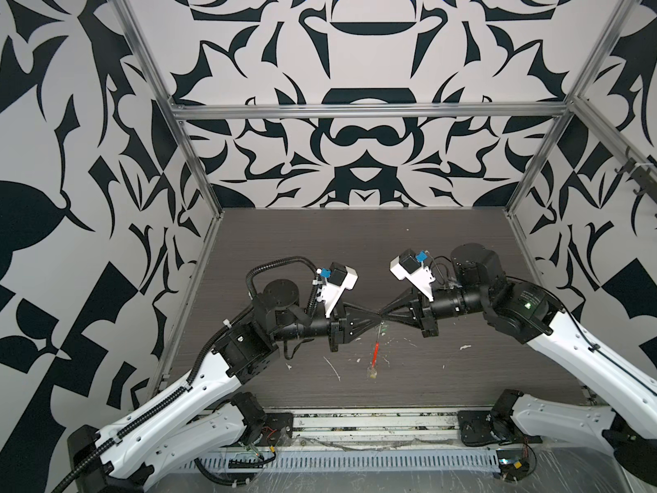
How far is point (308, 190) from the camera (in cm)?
120.7
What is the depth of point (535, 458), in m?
0.71
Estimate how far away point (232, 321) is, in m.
0.54
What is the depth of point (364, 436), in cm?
74.2
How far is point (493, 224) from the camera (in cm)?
122.3
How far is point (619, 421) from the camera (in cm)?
48.6
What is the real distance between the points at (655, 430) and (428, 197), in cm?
94.4
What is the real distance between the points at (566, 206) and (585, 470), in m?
0.69
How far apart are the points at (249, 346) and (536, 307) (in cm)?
44.8
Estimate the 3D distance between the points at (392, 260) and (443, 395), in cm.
47.1
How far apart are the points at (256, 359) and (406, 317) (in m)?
0.27
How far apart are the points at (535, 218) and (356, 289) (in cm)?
88.5
